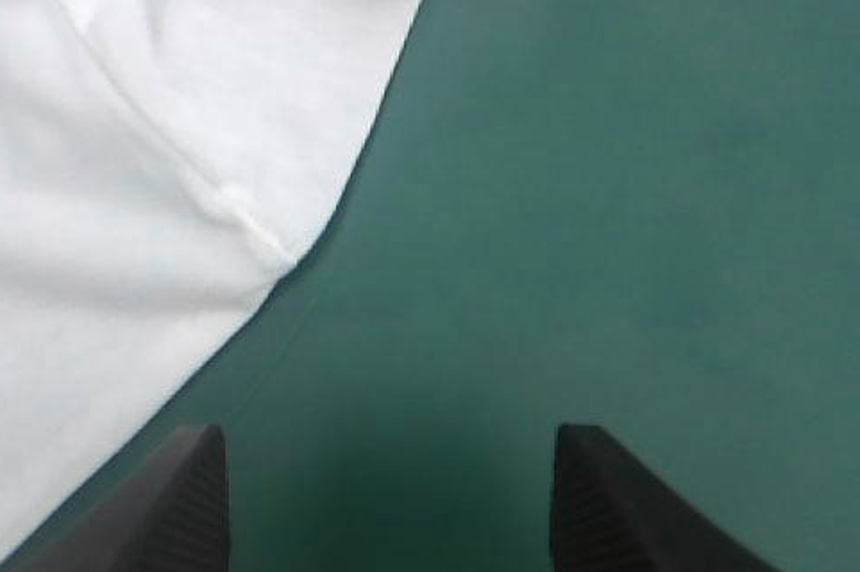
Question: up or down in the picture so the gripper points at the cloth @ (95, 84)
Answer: Up

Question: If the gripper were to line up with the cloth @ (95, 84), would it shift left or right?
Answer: Left

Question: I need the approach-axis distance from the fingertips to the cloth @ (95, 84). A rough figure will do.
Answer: 12 cm

